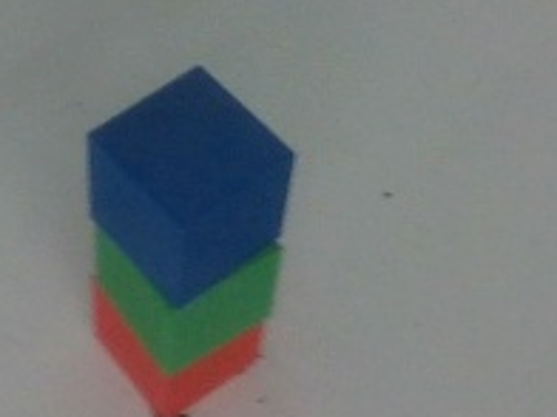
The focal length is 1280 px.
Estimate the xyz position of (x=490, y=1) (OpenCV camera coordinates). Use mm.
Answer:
(109, -108, 667)

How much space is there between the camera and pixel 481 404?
1.782ft

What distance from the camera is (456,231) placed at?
589 millimetres

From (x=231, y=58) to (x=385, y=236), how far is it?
125 mm

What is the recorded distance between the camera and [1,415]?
1.726 feet

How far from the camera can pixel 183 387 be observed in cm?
50.9

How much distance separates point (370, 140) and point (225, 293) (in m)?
0.173

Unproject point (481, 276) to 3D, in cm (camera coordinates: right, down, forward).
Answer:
(9.0, 3.0, 57.7)

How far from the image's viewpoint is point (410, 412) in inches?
21.24

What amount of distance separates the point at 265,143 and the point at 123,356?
138 mm

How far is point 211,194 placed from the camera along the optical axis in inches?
16.45

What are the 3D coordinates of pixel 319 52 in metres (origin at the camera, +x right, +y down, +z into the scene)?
(0.021, -0.078, 0.642)

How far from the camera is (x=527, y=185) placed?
605 millimetres

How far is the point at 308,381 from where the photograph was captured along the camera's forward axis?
0.544 metres

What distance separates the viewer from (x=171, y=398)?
0.511 metres

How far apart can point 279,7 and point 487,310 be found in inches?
7.67

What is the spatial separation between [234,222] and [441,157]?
0.668ft

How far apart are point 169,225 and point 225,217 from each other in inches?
0.77
